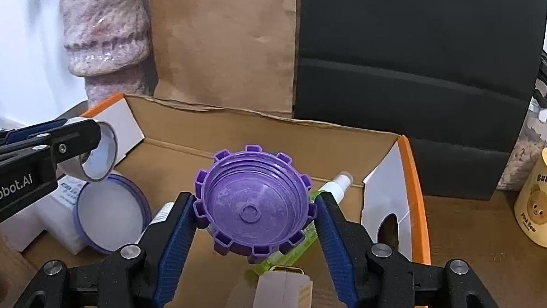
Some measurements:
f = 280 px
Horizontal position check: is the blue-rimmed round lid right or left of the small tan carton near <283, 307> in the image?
left
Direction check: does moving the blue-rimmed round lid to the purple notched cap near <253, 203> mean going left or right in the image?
right
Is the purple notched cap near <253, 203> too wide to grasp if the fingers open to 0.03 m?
yep
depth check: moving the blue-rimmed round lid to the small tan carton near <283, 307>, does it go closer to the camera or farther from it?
closer
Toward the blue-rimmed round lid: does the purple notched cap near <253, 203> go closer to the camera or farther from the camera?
farther
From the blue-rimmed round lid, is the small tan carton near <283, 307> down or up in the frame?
down
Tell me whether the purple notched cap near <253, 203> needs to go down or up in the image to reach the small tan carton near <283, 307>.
down
